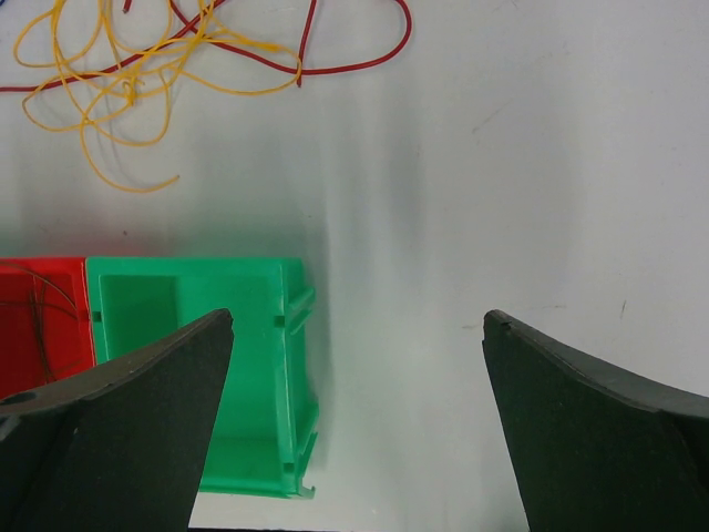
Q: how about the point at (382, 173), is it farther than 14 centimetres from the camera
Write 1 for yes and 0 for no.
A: 1
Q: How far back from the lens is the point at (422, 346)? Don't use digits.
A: thirty-one centimetres
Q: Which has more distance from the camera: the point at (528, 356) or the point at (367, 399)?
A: the point at (367, 399)
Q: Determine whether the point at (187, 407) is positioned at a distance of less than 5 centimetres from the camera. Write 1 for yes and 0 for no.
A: 0
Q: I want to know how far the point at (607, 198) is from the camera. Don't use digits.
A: twenty-eight centimetres
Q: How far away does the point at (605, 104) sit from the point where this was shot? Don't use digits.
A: twenty-seven centimetres
